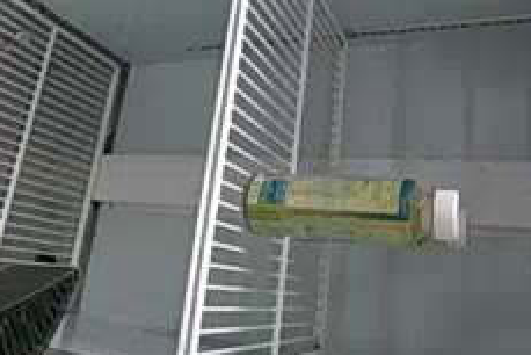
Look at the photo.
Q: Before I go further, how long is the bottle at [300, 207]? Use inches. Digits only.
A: 7.1
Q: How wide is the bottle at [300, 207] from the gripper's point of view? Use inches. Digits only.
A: 2.1
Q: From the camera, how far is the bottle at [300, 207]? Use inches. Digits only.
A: 17.2
